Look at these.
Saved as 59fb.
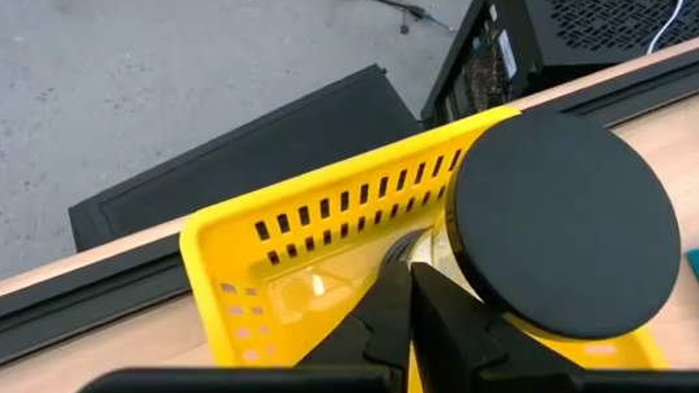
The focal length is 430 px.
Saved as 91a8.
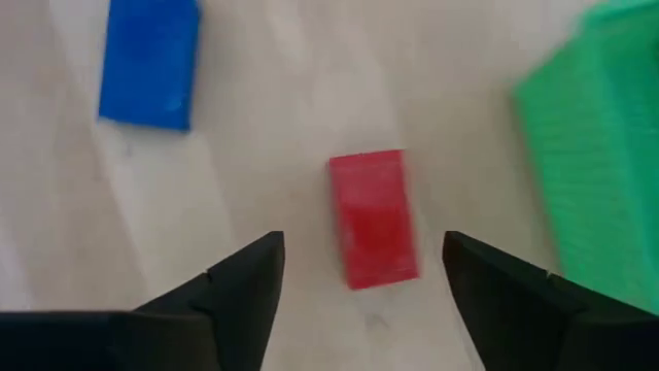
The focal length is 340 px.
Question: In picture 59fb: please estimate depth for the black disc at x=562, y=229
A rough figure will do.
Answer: 8cm

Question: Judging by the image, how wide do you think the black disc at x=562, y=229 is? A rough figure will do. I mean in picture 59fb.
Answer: 5cm

